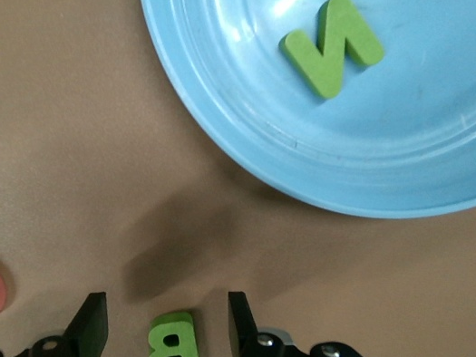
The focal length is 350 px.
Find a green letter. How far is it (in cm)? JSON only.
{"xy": [344, 29], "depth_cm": 13.8}
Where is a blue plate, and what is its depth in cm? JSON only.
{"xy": [388, 148], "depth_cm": 15.1}
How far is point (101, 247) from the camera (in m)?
0.167
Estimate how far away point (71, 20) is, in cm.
14.8
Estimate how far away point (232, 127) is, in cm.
13.6
